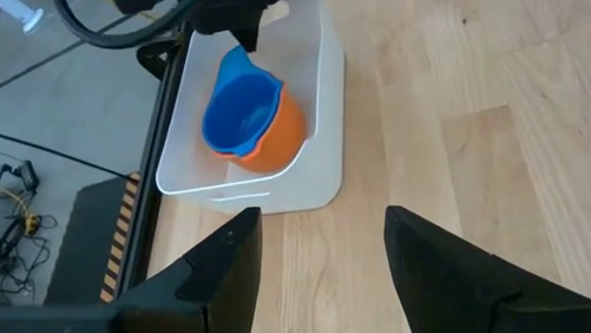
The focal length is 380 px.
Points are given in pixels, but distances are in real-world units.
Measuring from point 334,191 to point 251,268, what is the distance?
229 mm

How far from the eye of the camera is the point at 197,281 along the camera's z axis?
0.209 feet

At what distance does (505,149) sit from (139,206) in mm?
348

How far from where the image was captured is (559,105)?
0.849 feet

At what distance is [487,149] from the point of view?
0.270 meters

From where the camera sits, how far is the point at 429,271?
0.079m

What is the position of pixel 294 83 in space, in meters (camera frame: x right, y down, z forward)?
(-0.001, -0.086, 0.395)

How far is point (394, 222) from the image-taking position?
9.7cm

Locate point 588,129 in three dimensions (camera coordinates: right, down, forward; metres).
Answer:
(0.188, -0.024, 0.244)

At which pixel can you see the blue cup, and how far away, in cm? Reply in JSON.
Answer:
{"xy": [240, 116], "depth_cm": 35.9}

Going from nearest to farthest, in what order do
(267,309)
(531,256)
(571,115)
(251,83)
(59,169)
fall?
1. (531,256)
2. (571,115)
3. (267,309)
4. (251,83)
5. (59,169)

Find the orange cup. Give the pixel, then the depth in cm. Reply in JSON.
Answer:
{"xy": [280, 145], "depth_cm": 31.9}

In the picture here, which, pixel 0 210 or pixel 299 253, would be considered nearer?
pixel 299 253

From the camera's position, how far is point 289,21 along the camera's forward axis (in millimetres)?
397

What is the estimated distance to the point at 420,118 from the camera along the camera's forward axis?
30.7cm

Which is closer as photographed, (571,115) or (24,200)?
(571,115)

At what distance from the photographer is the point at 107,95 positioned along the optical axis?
2.341m

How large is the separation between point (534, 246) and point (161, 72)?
48.9cm

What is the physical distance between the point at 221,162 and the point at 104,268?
1.582 meters
